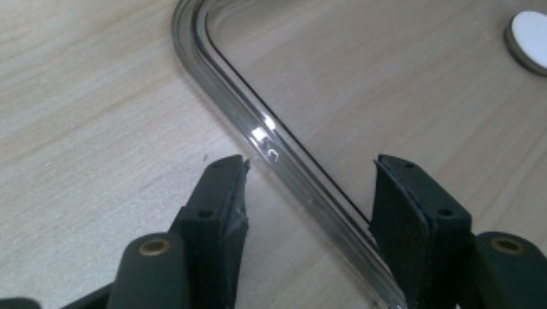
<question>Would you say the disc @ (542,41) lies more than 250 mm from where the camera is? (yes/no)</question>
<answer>no</answer>
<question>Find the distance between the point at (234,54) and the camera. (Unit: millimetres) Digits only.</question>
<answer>137</answer>
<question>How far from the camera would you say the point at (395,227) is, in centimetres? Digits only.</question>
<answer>8.4</answer>
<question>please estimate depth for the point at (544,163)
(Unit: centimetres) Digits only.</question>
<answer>15.4</answer>
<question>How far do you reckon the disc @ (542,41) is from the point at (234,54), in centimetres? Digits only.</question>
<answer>15.3</answer>
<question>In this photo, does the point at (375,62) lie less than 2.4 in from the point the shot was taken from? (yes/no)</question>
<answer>no</answer>
